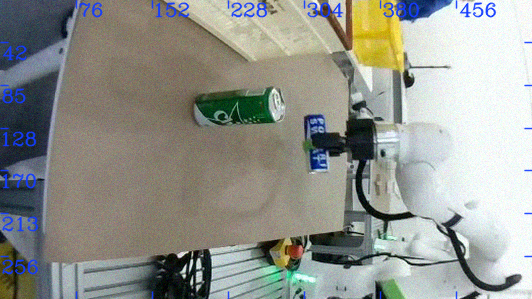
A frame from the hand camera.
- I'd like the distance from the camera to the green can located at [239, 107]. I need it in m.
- 0.514 meters
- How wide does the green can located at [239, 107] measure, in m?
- 0.050 meters
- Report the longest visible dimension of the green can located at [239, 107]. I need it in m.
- 0.141 meters
